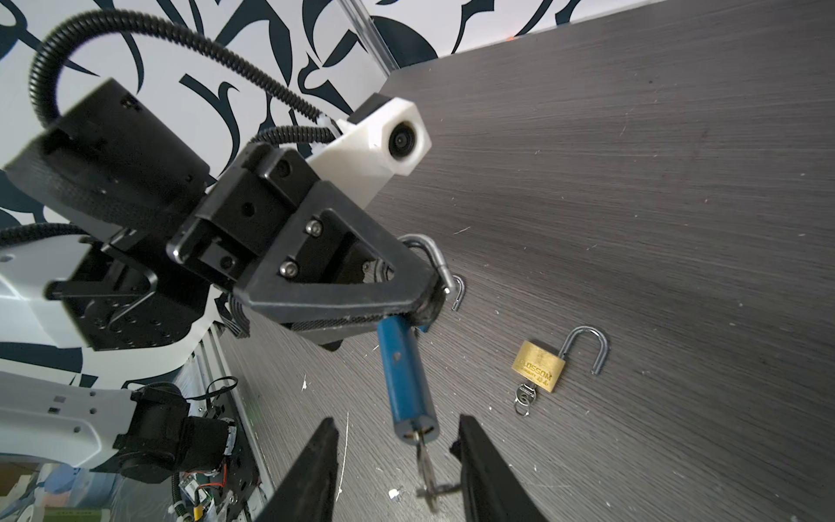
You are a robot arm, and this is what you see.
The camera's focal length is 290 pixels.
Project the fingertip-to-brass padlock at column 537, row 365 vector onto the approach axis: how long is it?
119 mm or so.

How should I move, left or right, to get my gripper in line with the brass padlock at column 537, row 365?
Right, no doubt.

